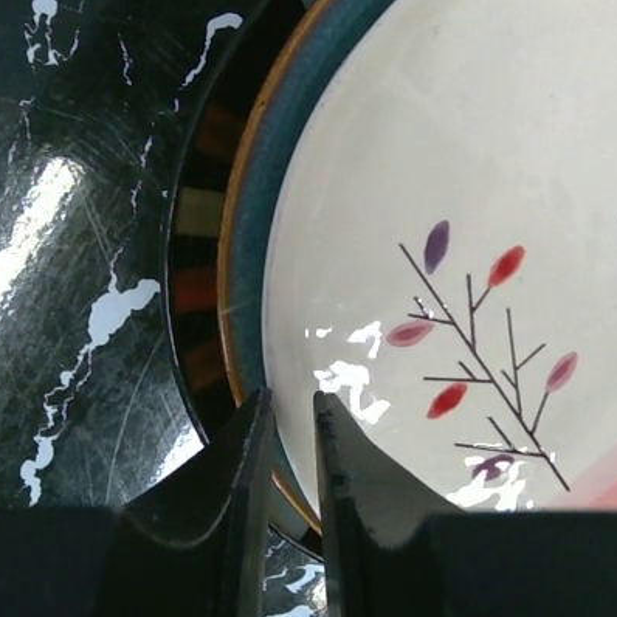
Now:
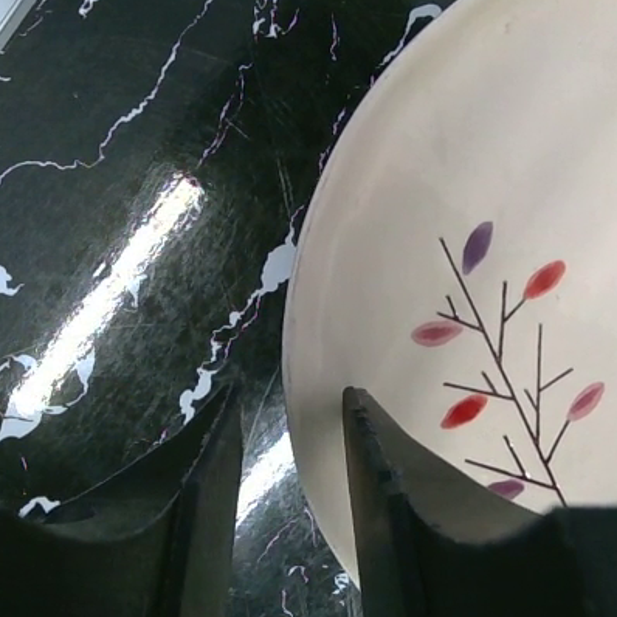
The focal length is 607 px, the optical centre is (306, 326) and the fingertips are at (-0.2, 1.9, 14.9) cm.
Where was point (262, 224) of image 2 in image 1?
[79, 273]
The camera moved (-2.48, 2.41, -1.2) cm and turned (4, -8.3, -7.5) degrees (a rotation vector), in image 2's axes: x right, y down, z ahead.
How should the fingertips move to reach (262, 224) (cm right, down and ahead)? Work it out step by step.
In image 1: (79, 273)
Lens distortion: small
With the camera's turn undone = (79, 273) rotated by (-4, 8.3, 7.5) degrees = (181, 295)
Shift in x = 181 − 262 = -81 px
Pixels from centre = 181 − 306 = -125 px
Depth = (focal length × move right − pixels from centre × move ahead) / shift = (607 × (-2.48) − (-125) × (-1.2)) / (-81) = (-1505.36 − 150) / (-81) = -1655.36 / (-81) = 20.4 cm
Right of the camera = (x − centre x) × depth / focal length = (262 − 306) × 20.4 / 607 = -1.5 cm
Down from the camera = (y − centre y) × depth / focal length = (224 − 326) × 20.4 / 607 = -3.4 cm
From the fingertips = (right, down, depth) − fingertips = (-1.5, -3.4, 20.4) − (-0.2, 1.9, 14.9) = (-1.3, -5.3, 5.5) cm
If I closed now, would that point be between the fingertips? no
